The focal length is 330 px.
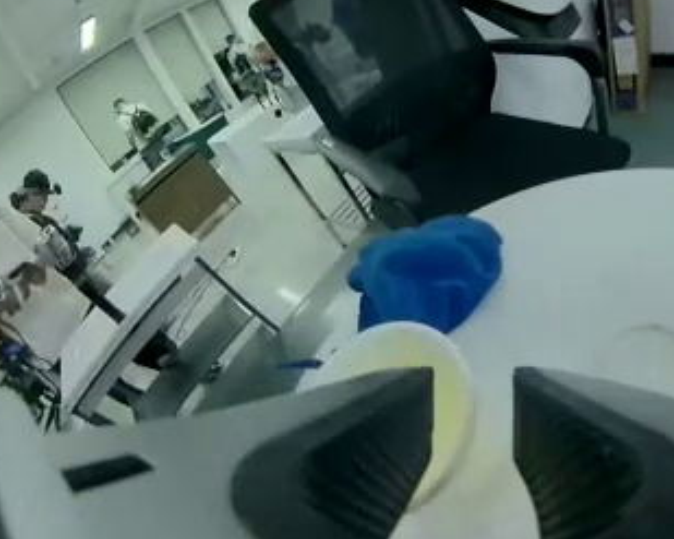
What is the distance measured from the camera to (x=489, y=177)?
2.039 ft

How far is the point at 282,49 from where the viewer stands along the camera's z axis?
61.0 centimetres

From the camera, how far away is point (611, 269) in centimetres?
17.3

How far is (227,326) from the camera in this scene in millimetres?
1361

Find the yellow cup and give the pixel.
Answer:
[452, 415]

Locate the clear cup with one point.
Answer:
(646, 354)

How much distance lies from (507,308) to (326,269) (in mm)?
1544

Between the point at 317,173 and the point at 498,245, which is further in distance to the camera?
the point at 317,173

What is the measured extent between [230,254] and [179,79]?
14.045 feet

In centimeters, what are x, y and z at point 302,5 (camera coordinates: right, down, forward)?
(-12.0, -55.2, 60.4)

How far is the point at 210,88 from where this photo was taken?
5.404 metres

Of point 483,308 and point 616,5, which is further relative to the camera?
point 616,5

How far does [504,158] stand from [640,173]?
482mm

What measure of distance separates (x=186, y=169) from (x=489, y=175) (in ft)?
9.553

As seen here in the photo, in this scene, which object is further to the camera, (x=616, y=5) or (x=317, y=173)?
(x=317, y=173)

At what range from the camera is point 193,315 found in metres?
2.429

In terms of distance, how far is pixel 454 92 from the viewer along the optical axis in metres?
0.703

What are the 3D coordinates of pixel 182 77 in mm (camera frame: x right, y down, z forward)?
(-2787, -2963, 5105)

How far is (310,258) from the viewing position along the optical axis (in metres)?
1.901
